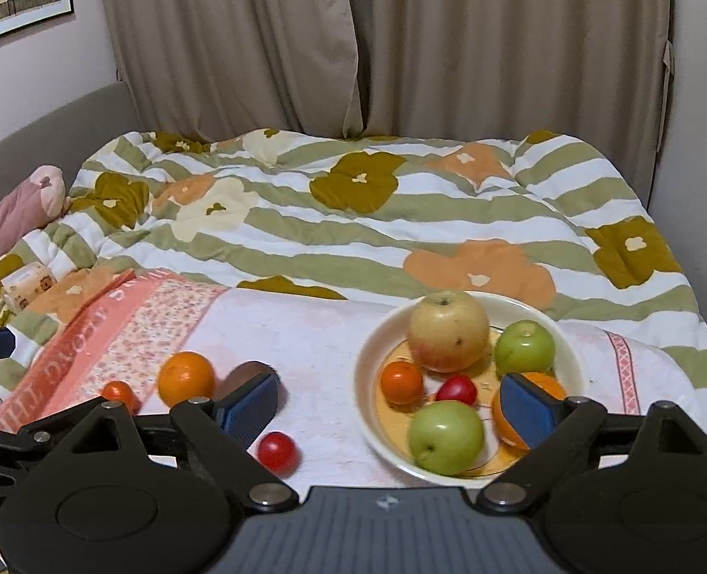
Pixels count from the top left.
large yellow-red apple pixel: <447, 331>
greater camera distance (the red tomato @ <456, 388>, the spot at pixel <231, 284>): The spot at pixel <231, 284>
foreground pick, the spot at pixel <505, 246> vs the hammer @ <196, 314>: No hammer visible
pixel of the green apple: <525, 347>
